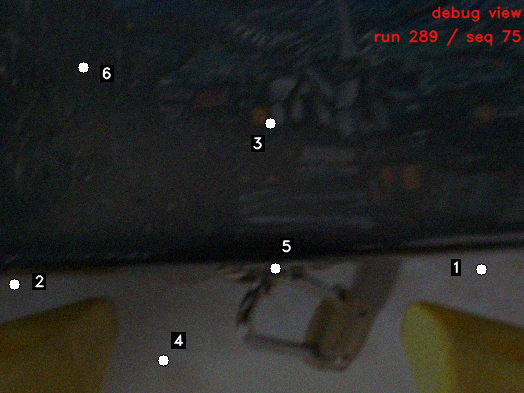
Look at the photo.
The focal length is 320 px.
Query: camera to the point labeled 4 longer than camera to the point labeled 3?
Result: Yep.
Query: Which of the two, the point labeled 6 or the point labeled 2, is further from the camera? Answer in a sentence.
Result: Ranking the point labeled 6 and the point labeled 2 by depth, the farther comes out as the point labeled 2.
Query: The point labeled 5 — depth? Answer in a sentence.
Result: The distance from the camera to the point labeled 5 comes out to 6.4 cm.
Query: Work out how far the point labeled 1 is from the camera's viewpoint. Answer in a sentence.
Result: From where the picture was taken, the point labeled 1 is about 14.7 cm away.
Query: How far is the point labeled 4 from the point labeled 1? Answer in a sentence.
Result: The point labeled 4 and the point labeled 1 sit about 14.6 cm from each other.
